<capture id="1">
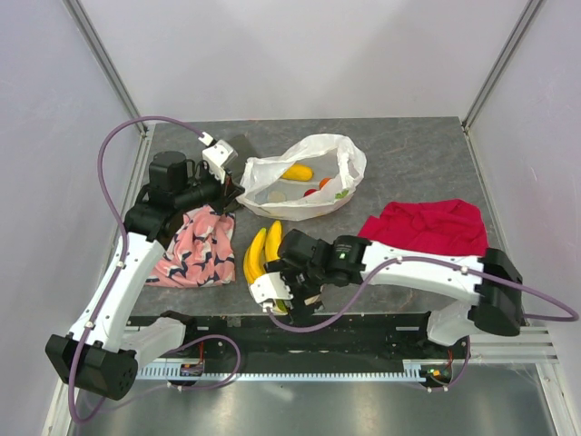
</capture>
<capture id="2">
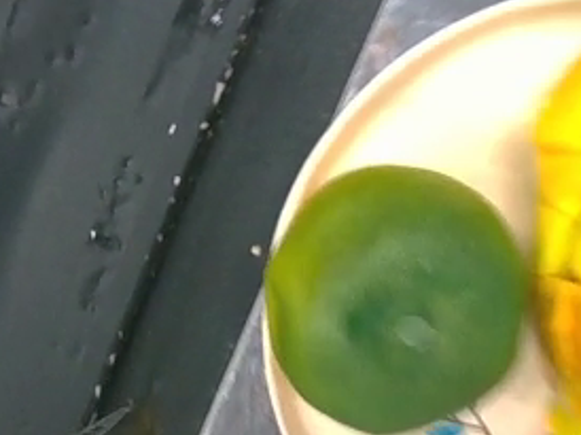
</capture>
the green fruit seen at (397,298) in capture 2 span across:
6.9 cm
